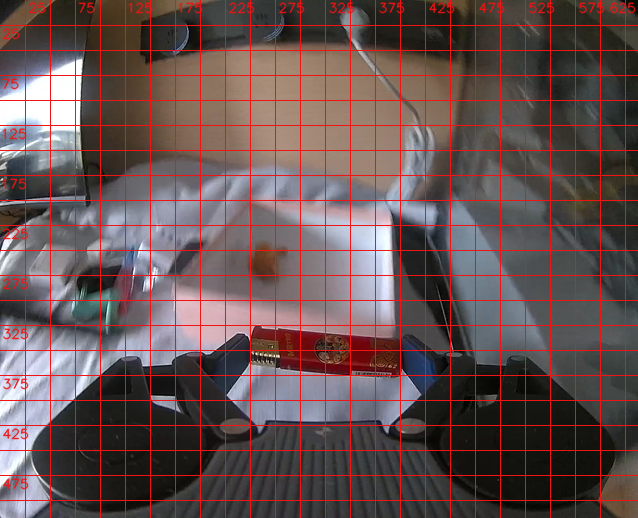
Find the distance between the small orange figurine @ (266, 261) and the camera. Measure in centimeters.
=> 35.1 cm.
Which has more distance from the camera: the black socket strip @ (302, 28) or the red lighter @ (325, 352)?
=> The black socket strip.
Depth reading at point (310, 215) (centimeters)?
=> 38.5 cm.
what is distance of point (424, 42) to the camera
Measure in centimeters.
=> 28.7 cm.
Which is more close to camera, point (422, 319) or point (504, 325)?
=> Point (504, 325).
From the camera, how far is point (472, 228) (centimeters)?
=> 27.1 cm.
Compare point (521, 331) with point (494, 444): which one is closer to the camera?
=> Point (494, 444).
